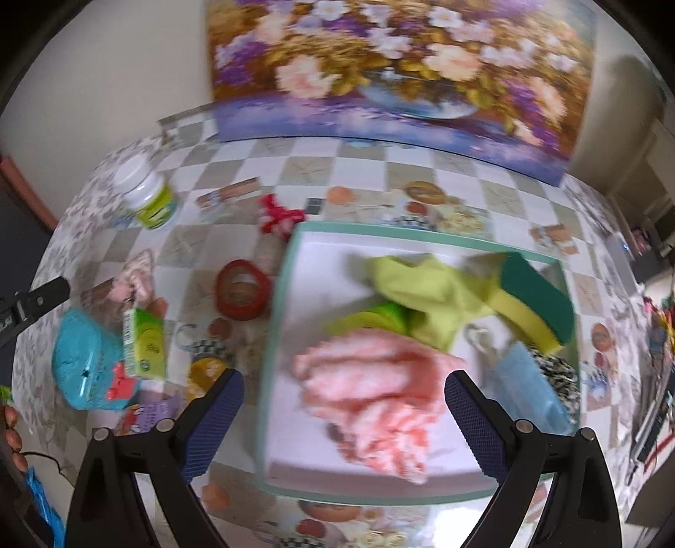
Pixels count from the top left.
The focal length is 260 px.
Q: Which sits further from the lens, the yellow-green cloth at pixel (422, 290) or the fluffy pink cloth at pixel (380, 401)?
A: yellow-green cloth
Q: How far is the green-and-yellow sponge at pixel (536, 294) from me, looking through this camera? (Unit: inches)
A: 7.3
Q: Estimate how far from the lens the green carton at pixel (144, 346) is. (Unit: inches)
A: 7.1
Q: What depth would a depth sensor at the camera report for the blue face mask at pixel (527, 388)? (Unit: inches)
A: 6.1
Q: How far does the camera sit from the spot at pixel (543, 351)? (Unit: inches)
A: 7.1
